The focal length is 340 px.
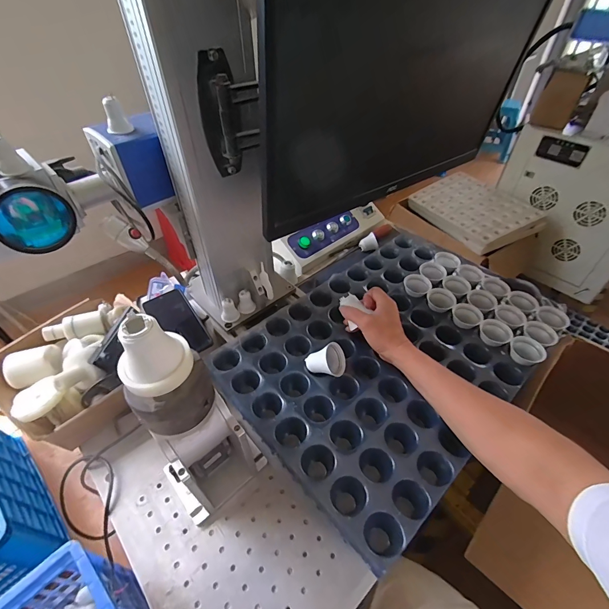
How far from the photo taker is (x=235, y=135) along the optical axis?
0.441m

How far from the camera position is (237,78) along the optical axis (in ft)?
1.403

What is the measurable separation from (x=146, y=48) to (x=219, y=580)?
62.3 cm

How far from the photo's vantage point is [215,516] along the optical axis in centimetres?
45.5

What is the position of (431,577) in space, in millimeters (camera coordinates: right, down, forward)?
(198, 424, 521)

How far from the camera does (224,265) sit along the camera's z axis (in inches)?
22.70

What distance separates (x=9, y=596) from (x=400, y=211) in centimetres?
205.0

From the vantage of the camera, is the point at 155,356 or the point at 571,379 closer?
the point at 155,356

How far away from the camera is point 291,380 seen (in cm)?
53.6

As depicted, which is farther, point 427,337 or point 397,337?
point 427,337

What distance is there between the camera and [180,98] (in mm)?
396

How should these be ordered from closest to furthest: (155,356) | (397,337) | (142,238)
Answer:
1. (155,356)
2. (142,238)
3. (397,337)

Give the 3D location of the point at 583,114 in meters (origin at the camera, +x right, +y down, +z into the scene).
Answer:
(1.281, -0.870, 1.540)

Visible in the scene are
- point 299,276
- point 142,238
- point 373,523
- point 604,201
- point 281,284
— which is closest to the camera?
point 373,523

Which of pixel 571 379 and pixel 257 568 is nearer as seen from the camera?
pixel 257 568

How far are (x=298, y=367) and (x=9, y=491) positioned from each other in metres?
1.104

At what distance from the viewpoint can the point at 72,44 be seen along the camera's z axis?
104.8cm

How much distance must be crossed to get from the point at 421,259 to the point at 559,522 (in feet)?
1.663

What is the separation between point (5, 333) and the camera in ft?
4.786

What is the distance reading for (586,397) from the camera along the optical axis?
2.841 feet

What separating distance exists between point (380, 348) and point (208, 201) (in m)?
0.344

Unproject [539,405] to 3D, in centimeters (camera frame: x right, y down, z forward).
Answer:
(67.6, 29.2, 96.7)

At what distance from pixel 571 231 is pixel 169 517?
2.119m
